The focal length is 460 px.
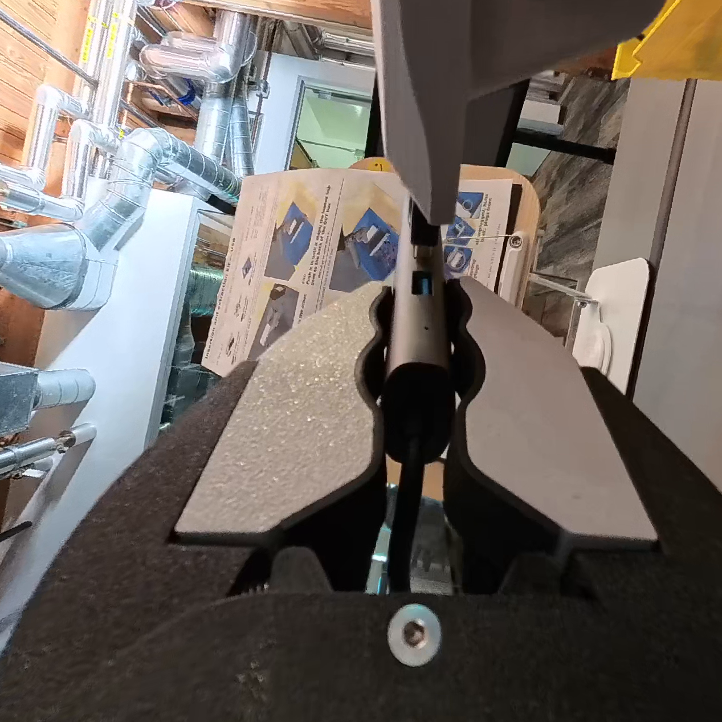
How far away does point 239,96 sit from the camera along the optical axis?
11.603ft

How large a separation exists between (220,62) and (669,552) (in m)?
3.624

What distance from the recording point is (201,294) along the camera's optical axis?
4.129 m

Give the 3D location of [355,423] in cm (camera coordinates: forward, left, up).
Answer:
(8.2, 0.0, -1.0)

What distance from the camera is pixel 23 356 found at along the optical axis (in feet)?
10.173

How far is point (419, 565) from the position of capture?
492.2cm

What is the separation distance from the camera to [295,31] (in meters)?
3.825

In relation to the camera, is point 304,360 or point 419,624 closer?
point 419,624

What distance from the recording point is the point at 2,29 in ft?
8.533

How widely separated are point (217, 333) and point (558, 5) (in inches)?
25.63

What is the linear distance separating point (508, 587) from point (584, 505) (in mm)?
18

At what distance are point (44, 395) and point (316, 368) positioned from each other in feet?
10.034

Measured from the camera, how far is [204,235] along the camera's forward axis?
3518 millimetres

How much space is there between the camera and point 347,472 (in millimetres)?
74

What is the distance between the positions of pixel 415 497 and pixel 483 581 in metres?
0.383

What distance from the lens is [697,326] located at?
325 mm

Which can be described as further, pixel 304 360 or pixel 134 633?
pixel 304 360

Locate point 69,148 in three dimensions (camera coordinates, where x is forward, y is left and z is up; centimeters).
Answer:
(252.5, 149.7, 112.6)

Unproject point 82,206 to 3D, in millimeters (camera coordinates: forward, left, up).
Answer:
(2590, 1451, 840)

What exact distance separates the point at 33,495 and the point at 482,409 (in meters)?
3.693
